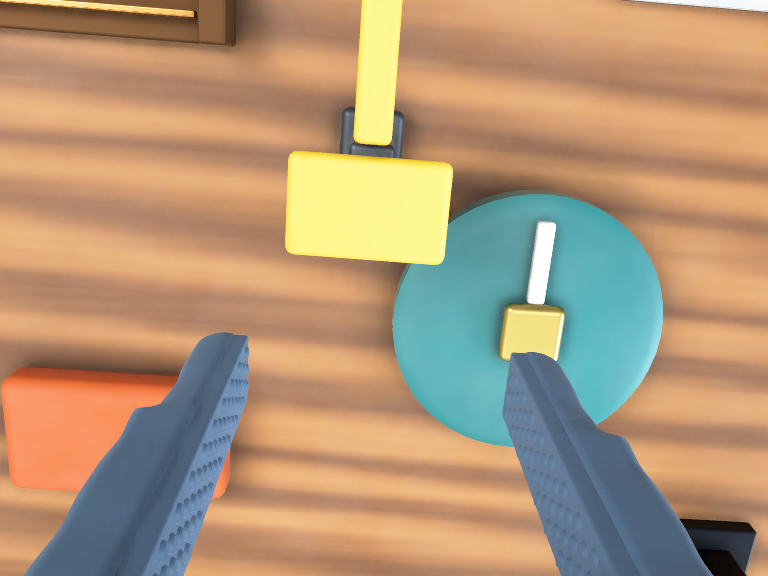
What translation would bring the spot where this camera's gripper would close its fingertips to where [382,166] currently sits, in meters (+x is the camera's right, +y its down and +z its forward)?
(0.001, -0.072, 0.127)

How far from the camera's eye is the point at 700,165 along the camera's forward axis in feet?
1.391

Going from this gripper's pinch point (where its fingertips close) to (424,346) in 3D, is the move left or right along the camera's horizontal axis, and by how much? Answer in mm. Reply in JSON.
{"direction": "right", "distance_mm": 25}

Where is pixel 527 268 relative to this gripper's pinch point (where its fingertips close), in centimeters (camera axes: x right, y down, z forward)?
(8.3, -3.2, 23.4)

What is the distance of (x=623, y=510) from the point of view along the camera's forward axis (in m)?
0.106

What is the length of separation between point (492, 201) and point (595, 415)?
0.149 meters

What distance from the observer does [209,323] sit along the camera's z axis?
0.451 m

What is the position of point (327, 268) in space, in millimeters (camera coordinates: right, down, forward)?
(-35, -12, 441)

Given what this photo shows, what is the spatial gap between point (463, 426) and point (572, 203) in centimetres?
14.9

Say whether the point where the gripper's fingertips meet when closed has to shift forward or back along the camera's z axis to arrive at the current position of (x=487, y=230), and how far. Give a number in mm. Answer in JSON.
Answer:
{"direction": "forward", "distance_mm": 227}

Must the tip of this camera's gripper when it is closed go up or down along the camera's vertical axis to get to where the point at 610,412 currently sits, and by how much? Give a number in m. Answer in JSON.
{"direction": "down", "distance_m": 0.056}

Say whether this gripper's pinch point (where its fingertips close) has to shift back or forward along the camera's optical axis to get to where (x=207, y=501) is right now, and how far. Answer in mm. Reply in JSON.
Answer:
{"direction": "back", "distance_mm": 41}

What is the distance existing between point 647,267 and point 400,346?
15.0cm

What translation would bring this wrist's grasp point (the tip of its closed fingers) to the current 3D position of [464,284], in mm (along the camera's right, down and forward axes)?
(48, -23, 236)

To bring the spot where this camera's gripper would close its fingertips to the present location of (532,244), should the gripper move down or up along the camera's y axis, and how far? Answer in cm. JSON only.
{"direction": "up", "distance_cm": 4.5}

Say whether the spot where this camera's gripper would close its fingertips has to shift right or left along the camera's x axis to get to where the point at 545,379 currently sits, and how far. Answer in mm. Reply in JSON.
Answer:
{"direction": "right", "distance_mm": 36}

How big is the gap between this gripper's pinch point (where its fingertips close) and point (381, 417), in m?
0.314

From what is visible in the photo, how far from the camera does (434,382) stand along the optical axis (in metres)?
0.422

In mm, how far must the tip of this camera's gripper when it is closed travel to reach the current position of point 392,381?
301

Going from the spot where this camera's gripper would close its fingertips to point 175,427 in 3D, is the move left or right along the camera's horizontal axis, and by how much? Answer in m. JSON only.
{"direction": "left", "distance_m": 0.034}
